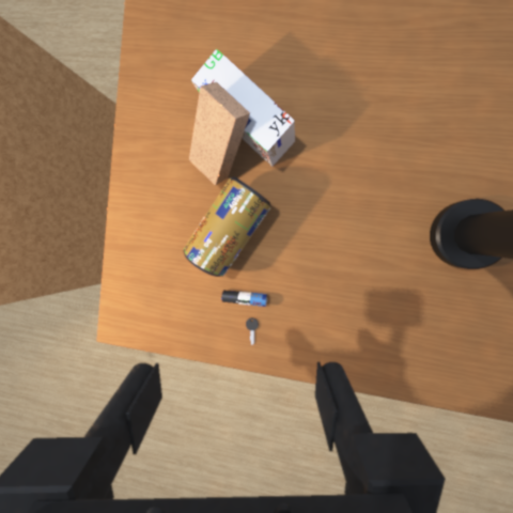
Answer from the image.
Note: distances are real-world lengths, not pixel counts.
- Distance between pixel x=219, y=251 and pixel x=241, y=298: 8.3 centimetres
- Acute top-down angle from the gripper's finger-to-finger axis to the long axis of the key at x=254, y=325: 73°
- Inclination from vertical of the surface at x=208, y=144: 42°
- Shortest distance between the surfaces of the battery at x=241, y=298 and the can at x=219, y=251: 2.7 centimetres
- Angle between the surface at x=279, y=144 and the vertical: 1°
